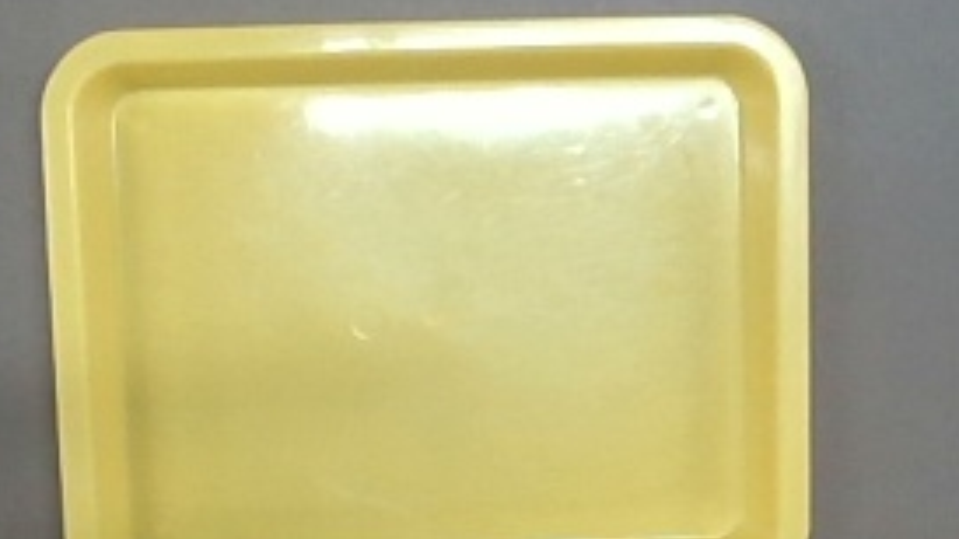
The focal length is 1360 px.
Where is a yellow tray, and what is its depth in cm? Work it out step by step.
Pixel: (432, 306)
Endpoints: (57, 332), (806, 307)
Apparent size = sqrt((806 - 57)^2 + (332 - 307)^2) = 749 px
Real size: about 32.9 cm
Depth = focal length * real size / apparent size = 1360 * 32.9 / 749 = 59.7 cm
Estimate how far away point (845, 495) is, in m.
0.633
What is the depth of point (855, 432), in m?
0.630
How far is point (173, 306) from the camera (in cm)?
61.5
